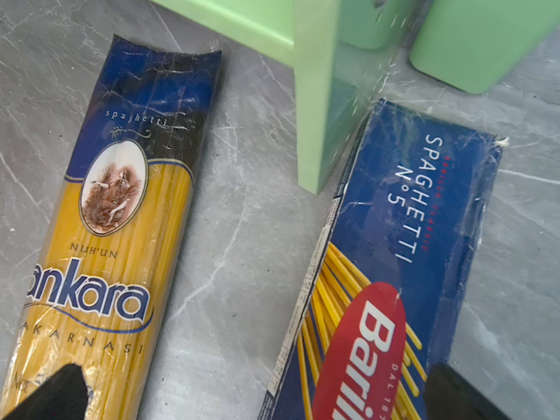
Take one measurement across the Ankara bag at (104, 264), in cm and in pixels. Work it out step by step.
True span ≈ 7.5 cm
Edge pixels: (42, 249), (172, 281)
Apparent span = √((172 - 42)² + (281 - 249)²) = 134 px
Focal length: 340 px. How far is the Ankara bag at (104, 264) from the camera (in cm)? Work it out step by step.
Depth = focal length · true span / apparent span = 340 · 7.5 / 134 = 19.0 cm
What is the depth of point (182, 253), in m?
0.212
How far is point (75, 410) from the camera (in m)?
0.088
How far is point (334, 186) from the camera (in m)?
0.214
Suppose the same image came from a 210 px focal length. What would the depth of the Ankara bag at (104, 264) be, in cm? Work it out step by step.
Depth = focal length · true span / apparent span = 210 · 7.5 / 134 = 11.8 cm
